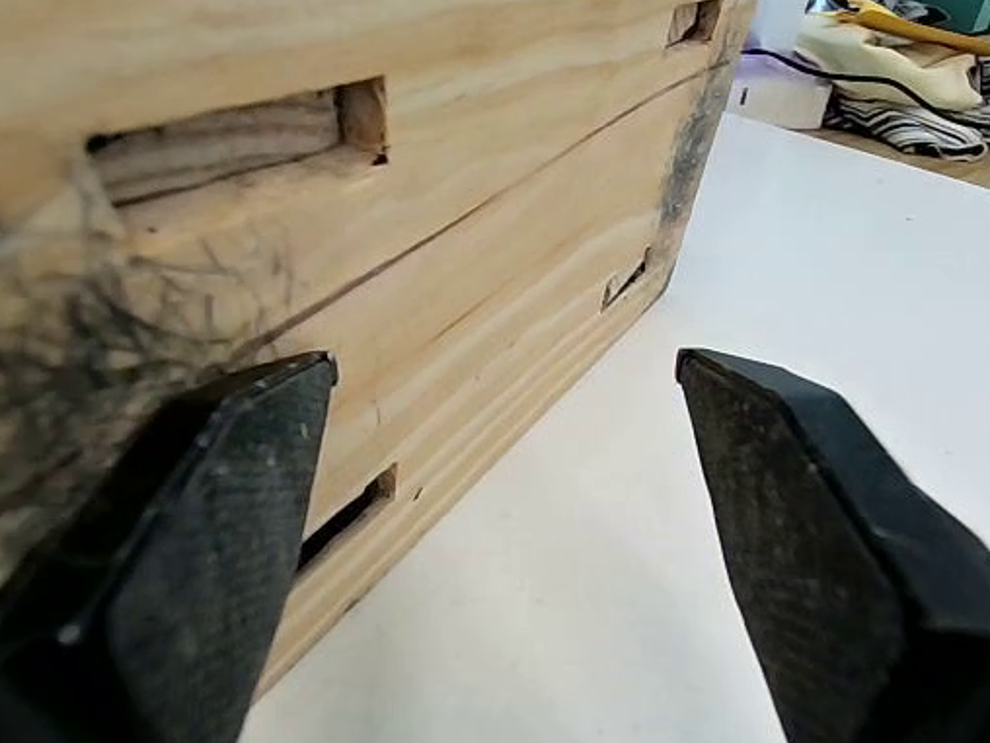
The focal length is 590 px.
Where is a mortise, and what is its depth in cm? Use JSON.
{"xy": [180, 155], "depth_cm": 7.0}
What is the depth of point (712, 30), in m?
0.177
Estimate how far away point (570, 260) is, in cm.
16.8
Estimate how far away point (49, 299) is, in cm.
6.2
